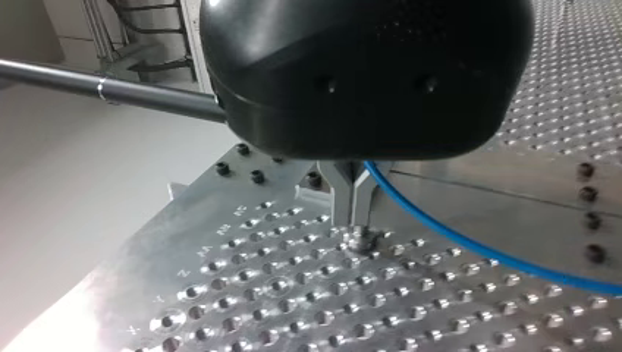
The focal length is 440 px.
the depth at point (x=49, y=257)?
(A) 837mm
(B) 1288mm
(B)
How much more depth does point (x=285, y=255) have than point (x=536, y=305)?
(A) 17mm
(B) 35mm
(B)
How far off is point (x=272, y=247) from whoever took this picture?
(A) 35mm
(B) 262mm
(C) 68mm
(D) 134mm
(B)
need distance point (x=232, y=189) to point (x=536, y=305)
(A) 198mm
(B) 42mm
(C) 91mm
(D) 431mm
(A)
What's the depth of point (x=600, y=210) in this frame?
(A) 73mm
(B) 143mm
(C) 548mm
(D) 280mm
(D)
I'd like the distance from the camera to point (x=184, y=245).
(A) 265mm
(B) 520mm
(A)
